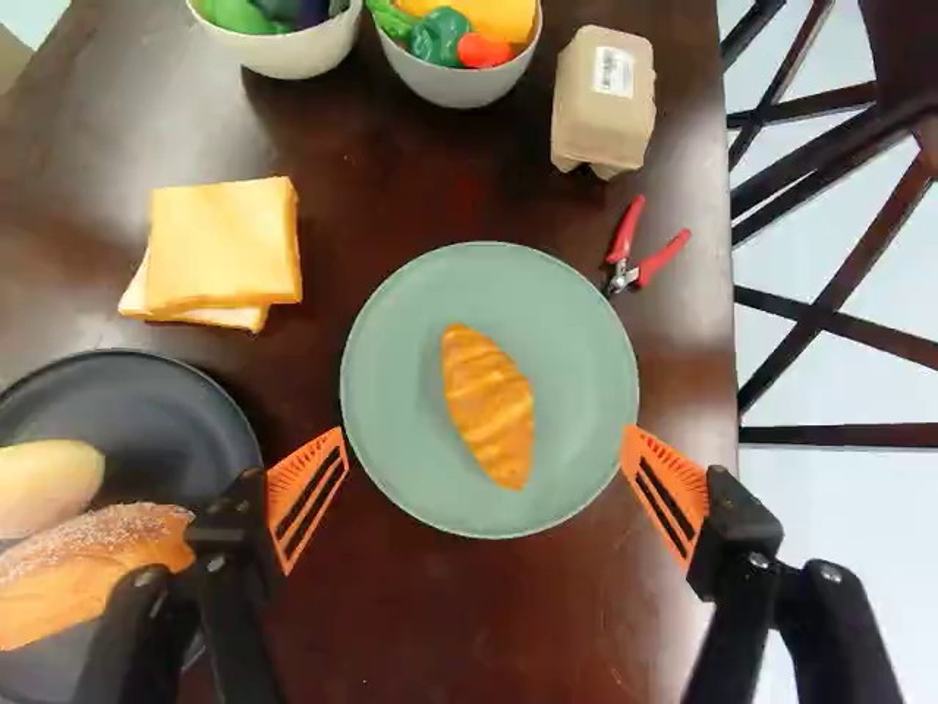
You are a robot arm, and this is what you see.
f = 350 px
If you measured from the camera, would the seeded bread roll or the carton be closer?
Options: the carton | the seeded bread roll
the seeded bread roll

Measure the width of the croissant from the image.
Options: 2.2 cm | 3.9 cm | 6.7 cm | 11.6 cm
6.7 cm

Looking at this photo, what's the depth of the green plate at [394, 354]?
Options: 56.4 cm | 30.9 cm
30.9 cm

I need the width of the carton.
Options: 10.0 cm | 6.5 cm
10.0 cm

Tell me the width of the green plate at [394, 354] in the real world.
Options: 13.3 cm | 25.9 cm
25.9 cm

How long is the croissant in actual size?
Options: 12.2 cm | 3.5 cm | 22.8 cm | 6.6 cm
12.2 cm

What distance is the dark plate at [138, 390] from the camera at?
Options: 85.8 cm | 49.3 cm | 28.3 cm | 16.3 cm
28.3 cm

